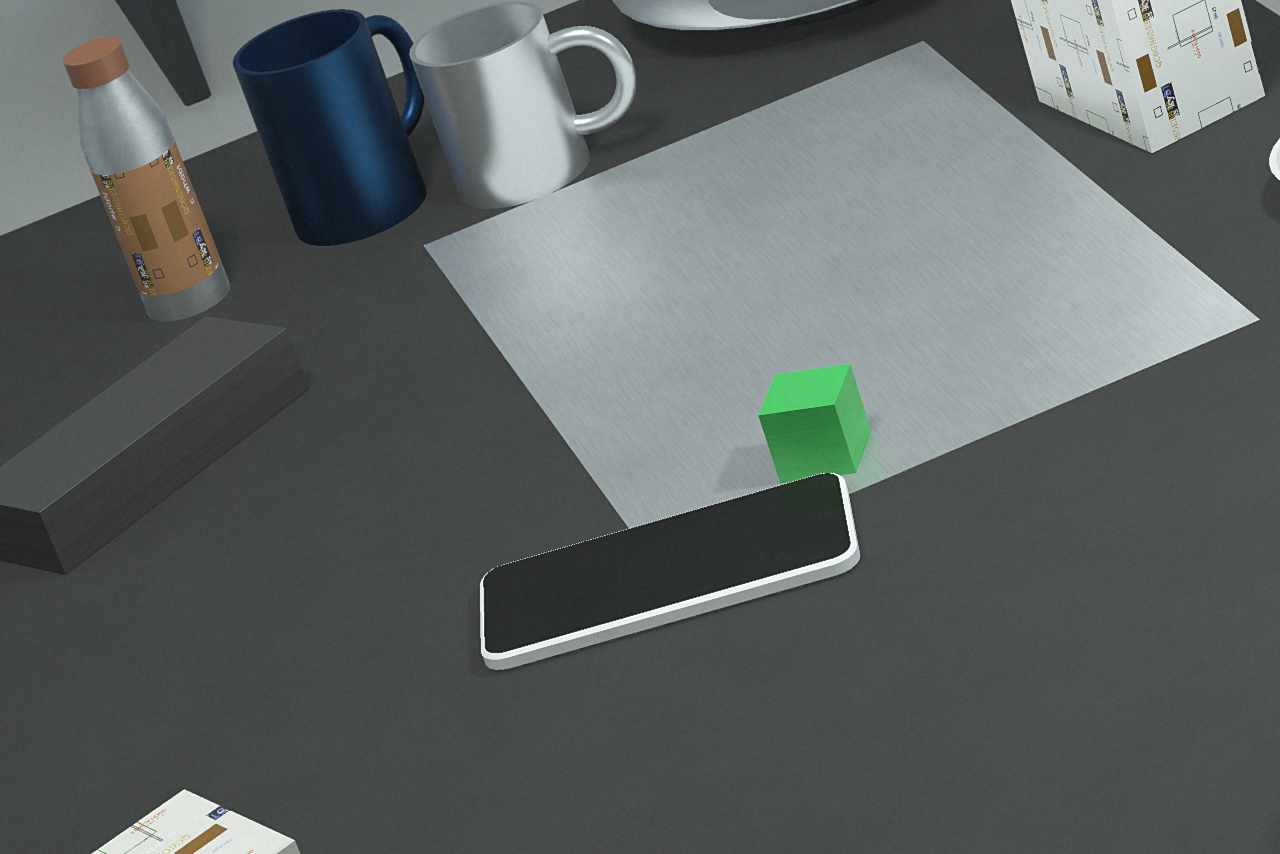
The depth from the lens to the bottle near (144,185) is 2.04m.
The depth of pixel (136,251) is 2.06m.
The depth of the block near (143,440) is 1.89m.
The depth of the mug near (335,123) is 2.07m.
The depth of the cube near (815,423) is 1.72m.
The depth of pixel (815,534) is 1.68m.
